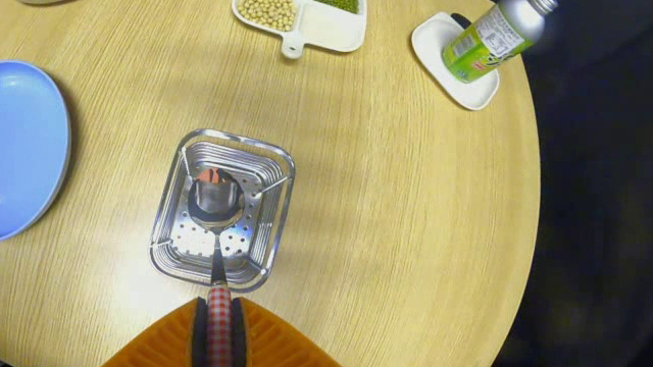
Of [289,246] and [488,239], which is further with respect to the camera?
[488,239]

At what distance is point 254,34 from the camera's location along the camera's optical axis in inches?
12.14

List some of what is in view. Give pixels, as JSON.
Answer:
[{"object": "tilted metal bottle", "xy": [497, 37]}, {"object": "steel spoon", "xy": [216, 222]}]

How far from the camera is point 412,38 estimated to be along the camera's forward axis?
1.184ft

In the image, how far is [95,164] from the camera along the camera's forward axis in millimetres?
237

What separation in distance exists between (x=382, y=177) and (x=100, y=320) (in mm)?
298

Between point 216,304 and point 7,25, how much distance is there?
1.408 feet

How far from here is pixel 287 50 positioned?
29.2cm

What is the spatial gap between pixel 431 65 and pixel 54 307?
48.6 centimetres

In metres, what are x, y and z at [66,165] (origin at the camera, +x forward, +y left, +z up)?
(0.211, 0.208, 0.015)

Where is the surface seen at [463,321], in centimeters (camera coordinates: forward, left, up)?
(33.3, -17.3, -17.7)

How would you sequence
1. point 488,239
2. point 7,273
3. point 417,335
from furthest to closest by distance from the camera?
point 488,239 → point 417,335 → point 7,273

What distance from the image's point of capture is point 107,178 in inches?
9.43

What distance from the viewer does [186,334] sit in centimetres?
10.2

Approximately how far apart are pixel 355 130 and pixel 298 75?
0.083 meters

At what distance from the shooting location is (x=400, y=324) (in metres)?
0.305

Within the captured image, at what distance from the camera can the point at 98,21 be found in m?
0.256

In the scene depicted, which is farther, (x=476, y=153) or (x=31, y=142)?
(x=476, y=153)
